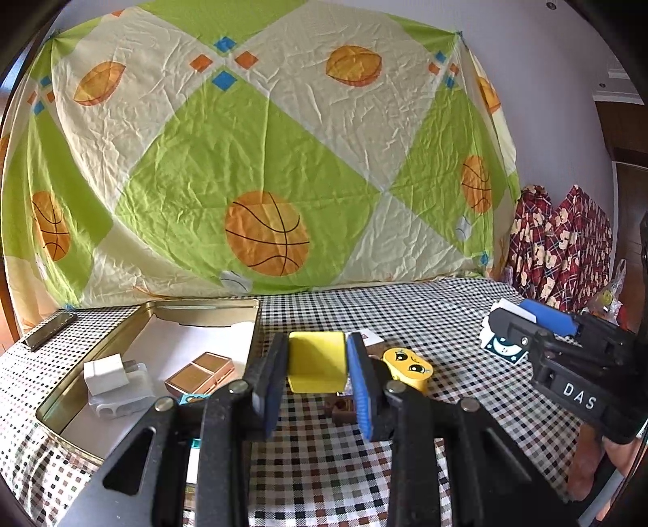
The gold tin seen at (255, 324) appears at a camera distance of 27.8 cm.
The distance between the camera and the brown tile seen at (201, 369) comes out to 23.1 cm.
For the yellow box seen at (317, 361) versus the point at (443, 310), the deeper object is the point at (443, 310).
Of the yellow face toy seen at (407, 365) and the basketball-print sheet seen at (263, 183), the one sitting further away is the basketball-print sheet.
